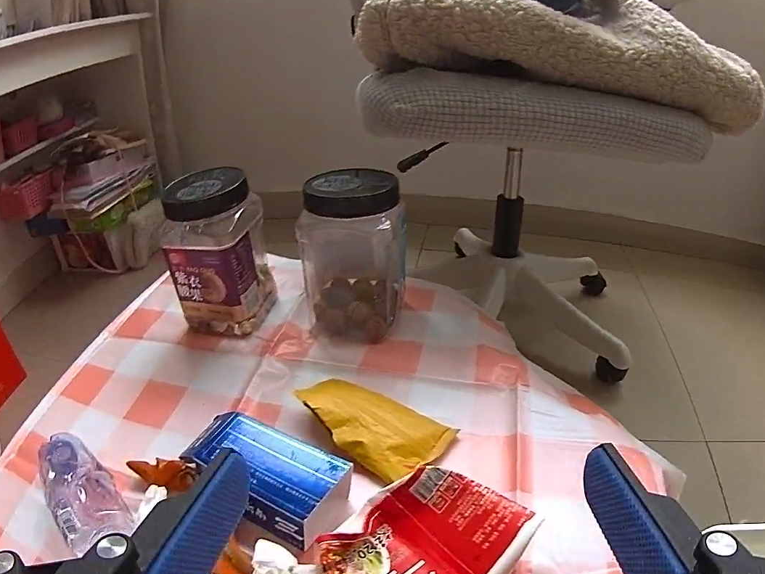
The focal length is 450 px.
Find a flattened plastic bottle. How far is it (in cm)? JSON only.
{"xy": [78, 498], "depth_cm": 22.1}
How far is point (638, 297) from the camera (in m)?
1.03
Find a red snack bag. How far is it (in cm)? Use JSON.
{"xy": [427, 571], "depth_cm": 23.8}
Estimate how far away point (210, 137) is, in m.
1.21
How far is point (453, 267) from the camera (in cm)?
85.4
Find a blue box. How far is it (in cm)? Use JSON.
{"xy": [274, 477], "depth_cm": 28.7}
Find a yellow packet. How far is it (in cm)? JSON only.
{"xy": [376, 429], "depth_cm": 35.1}
